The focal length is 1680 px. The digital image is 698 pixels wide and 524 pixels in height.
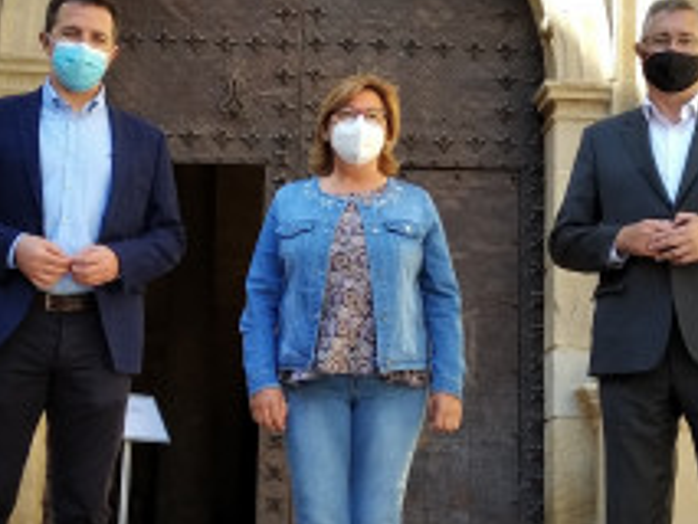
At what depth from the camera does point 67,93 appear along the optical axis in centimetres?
446

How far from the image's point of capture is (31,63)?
8326 mm

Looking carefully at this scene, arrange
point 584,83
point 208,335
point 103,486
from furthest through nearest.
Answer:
point 208,335 → point 584,83 → point 103,486

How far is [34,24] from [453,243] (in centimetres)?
239

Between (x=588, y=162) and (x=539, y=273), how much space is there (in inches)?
162

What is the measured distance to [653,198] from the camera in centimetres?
443

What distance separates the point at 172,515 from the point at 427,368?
942 cm

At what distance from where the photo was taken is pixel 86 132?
448cm

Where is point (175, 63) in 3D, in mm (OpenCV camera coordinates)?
(-905, -1034, 8805)

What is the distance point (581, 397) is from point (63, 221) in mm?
4206

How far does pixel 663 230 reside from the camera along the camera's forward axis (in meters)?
4.23

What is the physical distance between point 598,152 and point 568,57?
4050 millimetres

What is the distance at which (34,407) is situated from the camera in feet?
14.0

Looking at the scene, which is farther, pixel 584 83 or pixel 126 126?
pixel 584 83

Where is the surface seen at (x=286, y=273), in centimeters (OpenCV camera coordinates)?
(-16, 3, 447)

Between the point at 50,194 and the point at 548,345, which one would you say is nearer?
the point at 50,194

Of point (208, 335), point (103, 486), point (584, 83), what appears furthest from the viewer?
point (208, 335)

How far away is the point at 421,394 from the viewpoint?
4.37m

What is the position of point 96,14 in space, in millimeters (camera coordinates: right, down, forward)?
(-658, -646, 4414)

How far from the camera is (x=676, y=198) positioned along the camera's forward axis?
4.44m

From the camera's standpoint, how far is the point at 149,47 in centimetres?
882

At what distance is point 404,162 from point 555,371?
1.37 m

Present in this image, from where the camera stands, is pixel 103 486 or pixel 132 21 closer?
pixel 103 486
